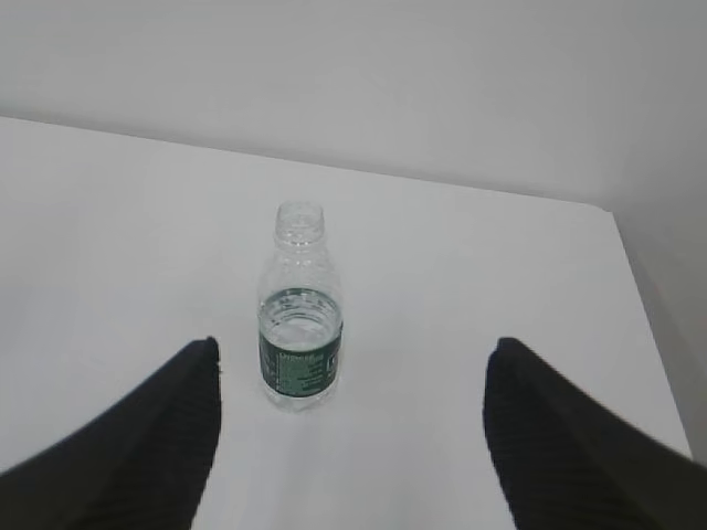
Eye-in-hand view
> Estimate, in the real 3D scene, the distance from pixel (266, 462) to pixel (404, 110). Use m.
They're about 0.402 m apart.
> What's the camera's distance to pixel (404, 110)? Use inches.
Roughly 24.3 in.
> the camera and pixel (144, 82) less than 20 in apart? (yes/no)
no
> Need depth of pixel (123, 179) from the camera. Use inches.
23.9 in or so.
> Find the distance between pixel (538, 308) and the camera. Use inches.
Maybe 20.5 in.
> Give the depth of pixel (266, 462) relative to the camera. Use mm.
390 mm or so.
